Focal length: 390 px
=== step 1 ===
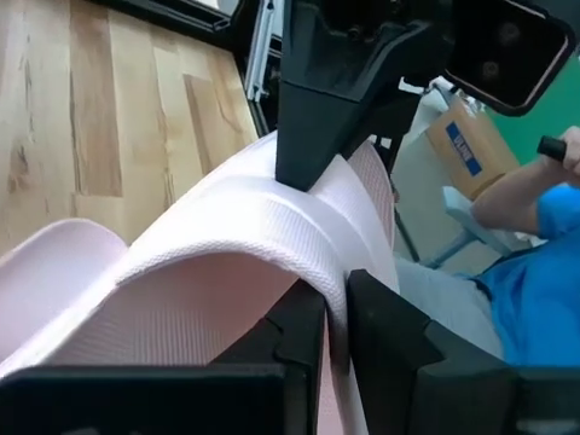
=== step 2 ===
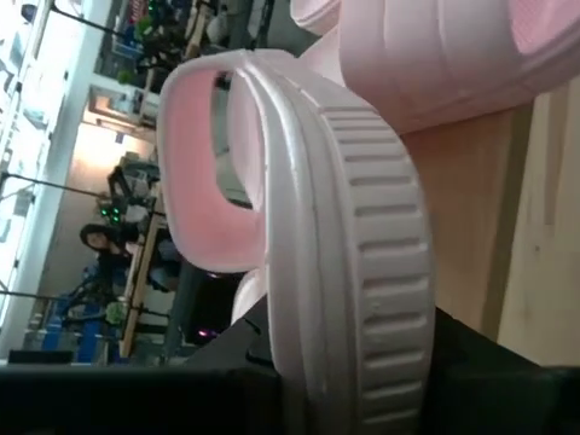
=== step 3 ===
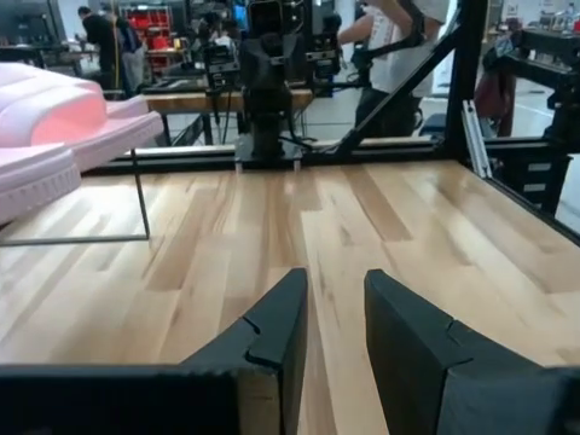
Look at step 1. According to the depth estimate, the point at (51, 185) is 0.350 m from the camera.
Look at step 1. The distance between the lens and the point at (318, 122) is 0.131 m.
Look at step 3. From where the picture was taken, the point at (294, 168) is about 0.758 m away.
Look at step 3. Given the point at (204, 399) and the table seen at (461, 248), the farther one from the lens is the table seen at (461, 248).
